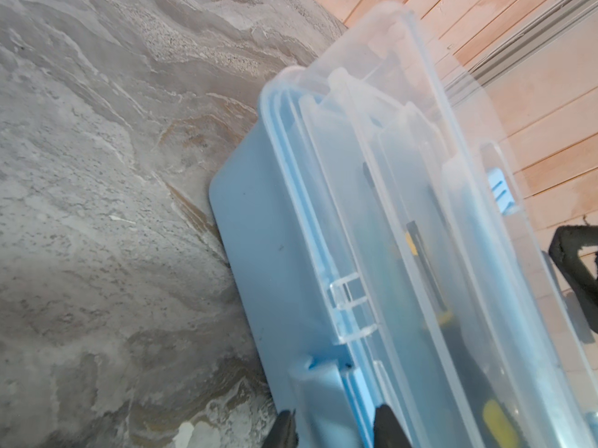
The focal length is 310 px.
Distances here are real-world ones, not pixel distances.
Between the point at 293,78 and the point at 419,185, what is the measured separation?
0.066m

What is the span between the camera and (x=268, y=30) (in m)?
0.294

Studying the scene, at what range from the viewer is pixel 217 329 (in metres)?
0.157

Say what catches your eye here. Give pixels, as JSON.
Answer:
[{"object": "blue latch", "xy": [327, 383]}]

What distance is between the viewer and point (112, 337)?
0.129 metres

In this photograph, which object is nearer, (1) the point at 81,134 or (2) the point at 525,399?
(2) the point at 525,399

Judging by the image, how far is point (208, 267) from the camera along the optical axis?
0.547 ft

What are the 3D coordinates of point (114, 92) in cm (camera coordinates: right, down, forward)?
(-9.2, -6.2, 17.4)

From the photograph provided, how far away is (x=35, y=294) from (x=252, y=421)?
10.2cm

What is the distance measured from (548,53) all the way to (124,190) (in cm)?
77.0

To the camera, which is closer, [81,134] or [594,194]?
[81,134]

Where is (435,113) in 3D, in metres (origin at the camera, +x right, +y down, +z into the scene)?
(0.044, -0.033, 0.097)

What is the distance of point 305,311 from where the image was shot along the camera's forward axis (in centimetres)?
12.7

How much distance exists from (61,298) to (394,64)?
145mm

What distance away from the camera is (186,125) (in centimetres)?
19.4

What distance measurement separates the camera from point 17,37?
15.5cm

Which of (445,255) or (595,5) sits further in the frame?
(595,5)

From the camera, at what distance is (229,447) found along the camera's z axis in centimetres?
13.8
